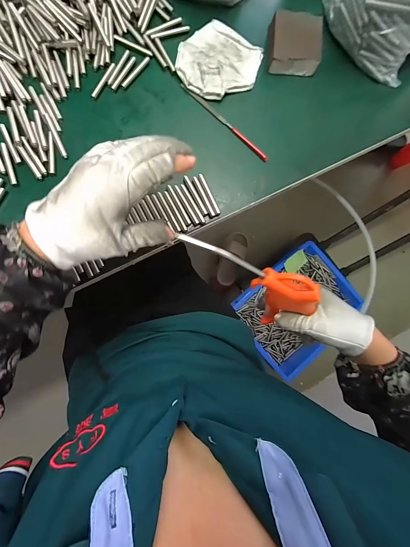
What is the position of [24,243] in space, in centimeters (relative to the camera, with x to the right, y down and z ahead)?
(-13.7, -2.3, 17.7)

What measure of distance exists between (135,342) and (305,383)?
37.86 inches

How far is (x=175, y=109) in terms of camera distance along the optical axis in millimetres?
332

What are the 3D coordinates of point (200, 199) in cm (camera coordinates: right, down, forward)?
(-0.8, -9.8, 31.4)

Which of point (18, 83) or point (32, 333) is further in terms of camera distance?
point (18, 83)

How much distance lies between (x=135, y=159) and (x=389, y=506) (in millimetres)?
314

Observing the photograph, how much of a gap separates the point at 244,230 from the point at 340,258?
0.420m

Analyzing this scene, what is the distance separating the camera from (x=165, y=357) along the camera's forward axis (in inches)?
14.96

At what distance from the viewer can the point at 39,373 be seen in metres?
0.952

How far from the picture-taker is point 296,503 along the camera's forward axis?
0.544 ft

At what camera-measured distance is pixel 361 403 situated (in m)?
0.318

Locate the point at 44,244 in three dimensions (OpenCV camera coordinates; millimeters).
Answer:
(-124, -23, 181)

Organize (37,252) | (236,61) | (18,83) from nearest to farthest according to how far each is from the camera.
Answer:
(37,252) < (18,83) < (236,61)

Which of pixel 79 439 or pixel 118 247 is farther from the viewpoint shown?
pixel 79 439

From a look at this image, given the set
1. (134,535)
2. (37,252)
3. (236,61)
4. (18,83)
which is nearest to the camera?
(134,535)

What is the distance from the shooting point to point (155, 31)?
1.079 feet

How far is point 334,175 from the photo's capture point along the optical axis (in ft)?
4.452

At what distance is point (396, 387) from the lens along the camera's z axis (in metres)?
0.280

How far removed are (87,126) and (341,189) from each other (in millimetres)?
1385

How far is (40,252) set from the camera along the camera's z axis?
0.594 ft

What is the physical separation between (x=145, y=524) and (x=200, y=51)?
0.493 meters

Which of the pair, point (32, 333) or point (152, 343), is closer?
point (32, 333)

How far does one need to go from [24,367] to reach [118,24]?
42.74 inches
